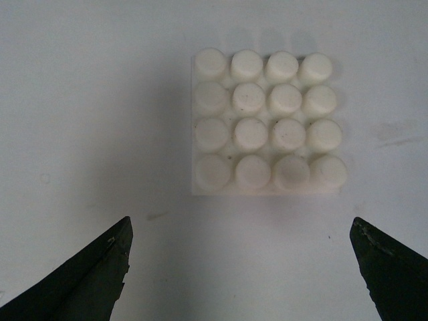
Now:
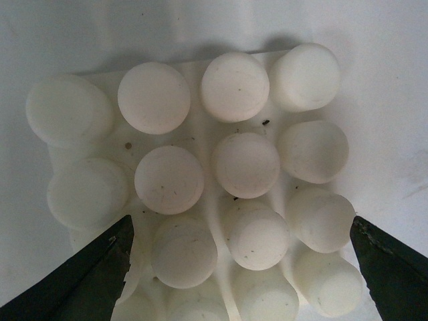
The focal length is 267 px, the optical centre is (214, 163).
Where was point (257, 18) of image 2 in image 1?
[287, 47]
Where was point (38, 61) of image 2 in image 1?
[185, 49]
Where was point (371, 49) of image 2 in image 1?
[345, 67]
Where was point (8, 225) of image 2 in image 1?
[151, 116]
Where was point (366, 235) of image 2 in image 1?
on the gripper
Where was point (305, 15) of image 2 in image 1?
[310, 49]
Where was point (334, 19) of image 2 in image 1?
[325, 52]
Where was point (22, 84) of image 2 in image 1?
[176, 57]
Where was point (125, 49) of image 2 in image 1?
[224, 50]
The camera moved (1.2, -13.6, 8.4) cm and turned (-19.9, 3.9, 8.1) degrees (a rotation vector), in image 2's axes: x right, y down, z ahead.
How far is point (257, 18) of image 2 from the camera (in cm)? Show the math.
In image 1: (287, 47)
Lens distortion: small
Corrected for the turn = (287, 47) rotated by (19.9, -3.9, -8.1) degrees = (256, -97)
Shift in y = -97 - 18 = -115 px
Pixels from centre = -97 - 163 = -260 px
Depth = (focal length * move down - pixels from centre * move ahead) / shift = (267 * (-13.6) - (-260) * 8.4) / (-115) = (-3631.2 - (-2184)) / (-115) = -1447.2 / (-115) = 12.6 cm
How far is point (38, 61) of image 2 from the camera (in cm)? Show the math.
In image 1: (185, 49)
Lens distortion: small
Corrected for the turn = (185, 49) rotated by (19.9, -3.9, -8.1) degrees = (129, -80)
Shift in y = -80 - 61 = -141 px
Pixels from centre = -80 - 163 = -243 px
Depth = (focal length * move down - pixels from centre * move ahead) / shift = (267 * (-13.6) - (-243) * 8.4) / (-141) = (-3631.2 - (-2041.2)) / (-141) = -1590 / (-141) = 11.3 cm
